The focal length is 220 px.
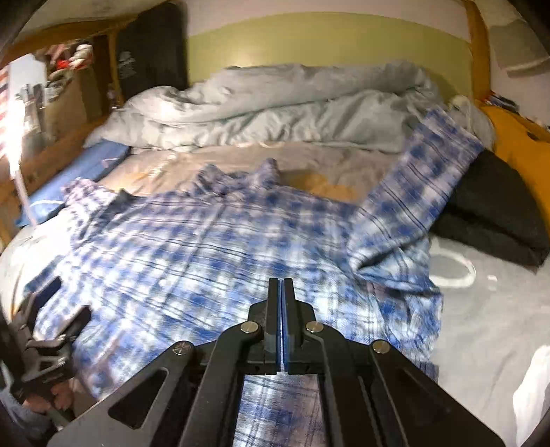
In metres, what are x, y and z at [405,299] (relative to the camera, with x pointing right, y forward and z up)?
(0.136, 0.185, -0.079)

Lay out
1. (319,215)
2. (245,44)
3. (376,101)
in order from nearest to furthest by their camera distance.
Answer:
(319,215) < (376,101) < (245,44)

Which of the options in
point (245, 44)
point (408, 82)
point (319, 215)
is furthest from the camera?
point (245, 44)

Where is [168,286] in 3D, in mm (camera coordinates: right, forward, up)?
(-136, 242, -79)

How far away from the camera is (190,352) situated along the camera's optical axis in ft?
0.197

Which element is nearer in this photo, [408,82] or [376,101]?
[376,101]

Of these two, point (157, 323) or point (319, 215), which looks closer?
point (157, 323)

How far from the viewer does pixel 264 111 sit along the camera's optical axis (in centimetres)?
61.1

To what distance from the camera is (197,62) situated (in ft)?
2.767

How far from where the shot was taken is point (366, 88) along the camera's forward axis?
548 millimetres

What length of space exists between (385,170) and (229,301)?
438mm

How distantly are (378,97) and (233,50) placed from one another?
732mm

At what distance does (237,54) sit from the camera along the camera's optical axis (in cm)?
79.2

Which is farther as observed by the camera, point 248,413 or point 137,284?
point 137,284

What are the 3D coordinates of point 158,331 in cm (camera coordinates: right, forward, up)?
(-12.7, 18.8, -11.7)

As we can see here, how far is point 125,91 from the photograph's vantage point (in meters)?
0.910

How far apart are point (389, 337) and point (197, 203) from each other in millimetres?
385

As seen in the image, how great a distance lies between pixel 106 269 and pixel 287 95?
2.100 ft

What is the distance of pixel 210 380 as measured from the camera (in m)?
0.048

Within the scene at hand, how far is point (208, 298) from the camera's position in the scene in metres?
0.223

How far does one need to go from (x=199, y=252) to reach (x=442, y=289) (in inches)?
12.72

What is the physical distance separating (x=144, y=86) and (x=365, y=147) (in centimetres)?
121.5

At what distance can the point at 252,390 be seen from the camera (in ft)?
0.463
